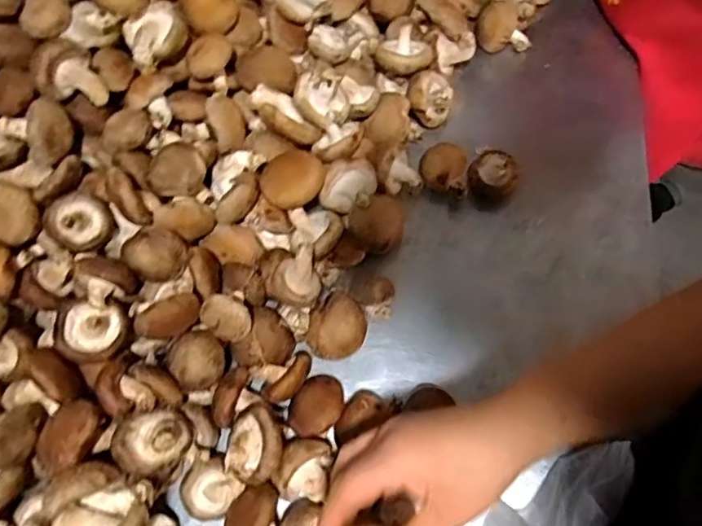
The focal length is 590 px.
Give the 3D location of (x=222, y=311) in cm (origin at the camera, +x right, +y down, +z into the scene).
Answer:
(-9.5, 3.6, 44.5)

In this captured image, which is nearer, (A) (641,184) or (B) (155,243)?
(B) (155,243)

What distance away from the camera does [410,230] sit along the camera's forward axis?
0.540m

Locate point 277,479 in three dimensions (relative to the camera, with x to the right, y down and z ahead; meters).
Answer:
(-0.053, 0.157, 0.427)

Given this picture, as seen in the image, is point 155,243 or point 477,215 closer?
point 155,243

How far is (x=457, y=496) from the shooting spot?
33.1 cm

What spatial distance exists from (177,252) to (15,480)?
0.189m

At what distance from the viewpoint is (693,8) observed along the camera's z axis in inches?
22.13

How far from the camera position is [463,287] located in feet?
1.702

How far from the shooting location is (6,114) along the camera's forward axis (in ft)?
1.522

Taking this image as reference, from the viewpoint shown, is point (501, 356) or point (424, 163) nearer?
point (501, 356)

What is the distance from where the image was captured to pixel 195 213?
0.466 m

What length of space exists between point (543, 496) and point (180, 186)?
367 mm

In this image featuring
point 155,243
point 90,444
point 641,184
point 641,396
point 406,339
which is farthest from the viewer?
point 641,184

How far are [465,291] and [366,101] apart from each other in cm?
19.6

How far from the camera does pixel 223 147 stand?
0.497 meters

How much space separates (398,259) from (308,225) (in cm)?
8.8

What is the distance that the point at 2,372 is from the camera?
0.457 meters

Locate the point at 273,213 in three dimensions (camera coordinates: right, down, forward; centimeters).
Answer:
(-6.5, -4.2, 49.9)

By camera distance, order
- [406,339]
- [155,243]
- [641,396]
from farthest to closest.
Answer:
[406,339]
[155,243]
[641,396]

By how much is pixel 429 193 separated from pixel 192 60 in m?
0.237

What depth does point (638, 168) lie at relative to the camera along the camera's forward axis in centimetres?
56.9

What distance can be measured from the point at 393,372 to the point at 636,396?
210mm
